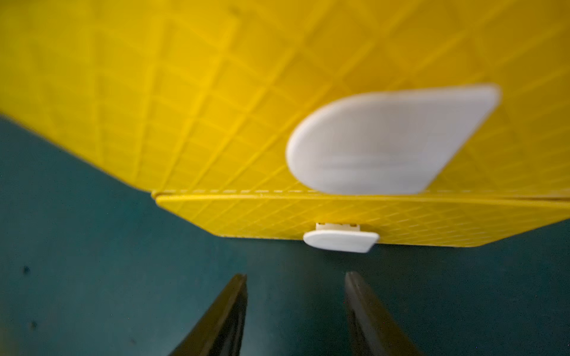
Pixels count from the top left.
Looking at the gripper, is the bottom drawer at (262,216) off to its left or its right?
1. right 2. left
2
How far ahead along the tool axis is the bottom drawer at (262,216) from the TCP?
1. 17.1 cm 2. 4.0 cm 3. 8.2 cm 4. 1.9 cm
4
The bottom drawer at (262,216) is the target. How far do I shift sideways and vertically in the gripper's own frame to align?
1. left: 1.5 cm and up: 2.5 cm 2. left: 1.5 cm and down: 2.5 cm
1
